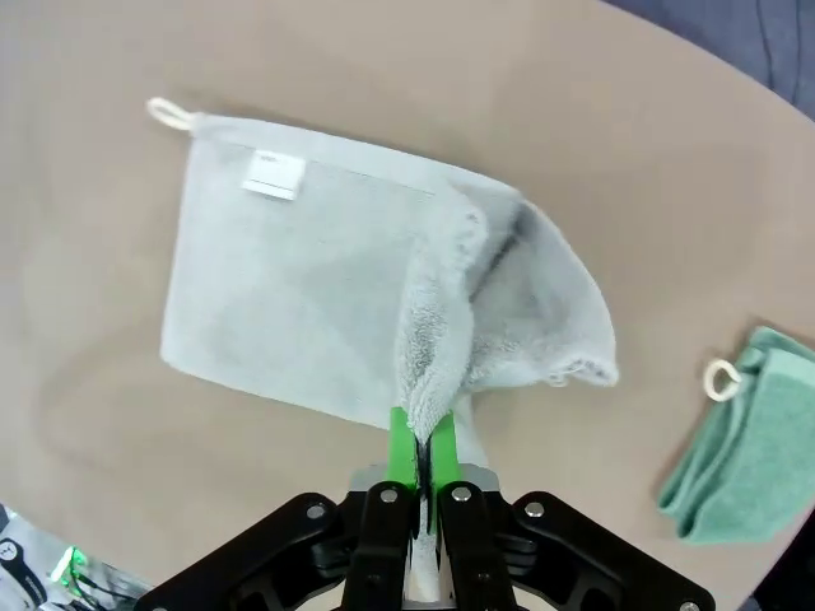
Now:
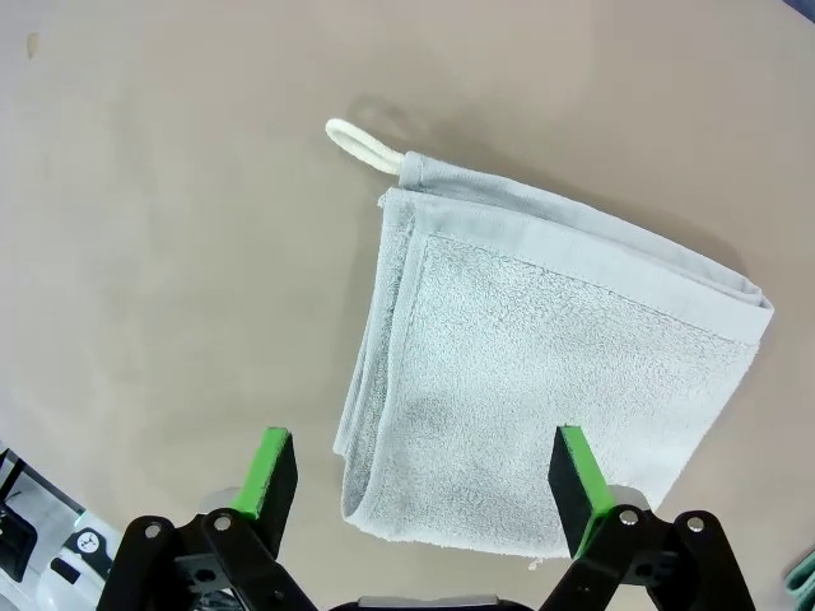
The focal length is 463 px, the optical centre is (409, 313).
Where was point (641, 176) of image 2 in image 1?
[361, 106]
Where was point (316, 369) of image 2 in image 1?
[152, 297]
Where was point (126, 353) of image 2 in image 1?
[22, 315]
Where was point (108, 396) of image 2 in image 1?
[9, 363]
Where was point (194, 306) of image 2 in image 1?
[68, 260]
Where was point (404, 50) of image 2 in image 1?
[200, 50]
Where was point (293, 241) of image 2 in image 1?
[132, 194]
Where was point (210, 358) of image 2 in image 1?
[80, 304]
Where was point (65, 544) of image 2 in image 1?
out of view
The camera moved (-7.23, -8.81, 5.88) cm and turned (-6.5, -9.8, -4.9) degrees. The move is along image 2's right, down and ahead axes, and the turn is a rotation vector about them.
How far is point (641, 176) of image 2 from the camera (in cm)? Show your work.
In image 1: (361, 106)
Lens distortion: too large to triangulate
Estimated depth ~ 17.2 cm
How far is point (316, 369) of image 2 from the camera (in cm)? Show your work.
In image 1: (152, 297)
Lens distortion: too large to triangulate
Estimated depth ~ 24.9 cm
